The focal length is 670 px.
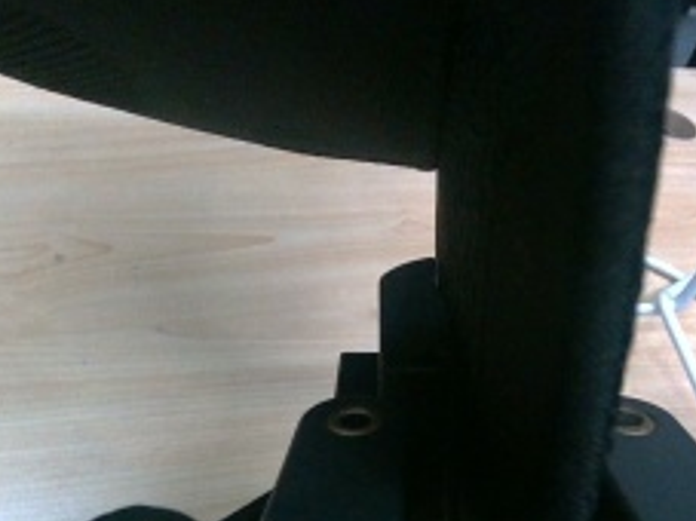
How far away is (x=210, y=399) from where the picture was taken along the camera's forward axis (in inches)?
9.72

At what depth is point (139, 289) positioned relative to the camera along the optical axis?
281 mm

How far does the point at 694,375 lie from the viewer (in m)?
0.273

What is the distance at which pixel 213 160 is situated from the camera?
35.4cm

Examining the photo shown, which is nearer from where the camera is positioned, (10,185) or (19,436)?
(19,436)

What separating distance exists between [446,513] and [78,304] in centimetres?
22.1

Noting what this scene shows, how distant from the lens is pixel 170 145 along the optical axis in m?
0.358

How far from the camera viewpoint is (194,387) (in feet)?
0.820

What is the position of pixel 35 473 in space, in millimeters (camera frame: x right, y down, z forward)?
(-101, 69, 216)

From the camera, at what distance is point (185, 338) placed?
266mm

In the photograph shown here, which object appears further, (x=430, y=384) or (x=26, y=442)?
(x=26, y=442)

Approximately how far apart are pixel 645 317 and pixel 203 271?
8.44 inches

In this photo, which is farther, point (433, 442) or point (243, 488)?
point (243, 488)

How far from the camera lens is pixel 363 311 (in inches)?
11.55

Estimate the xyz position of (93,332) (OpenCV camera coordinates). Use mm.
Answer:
(-98, 28, 261)

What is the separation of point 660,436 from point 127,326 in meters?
0.229

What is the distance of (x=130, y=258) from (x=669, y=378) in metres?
0.247

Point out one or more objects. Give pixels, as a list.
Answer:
- dark brim (544, 280)
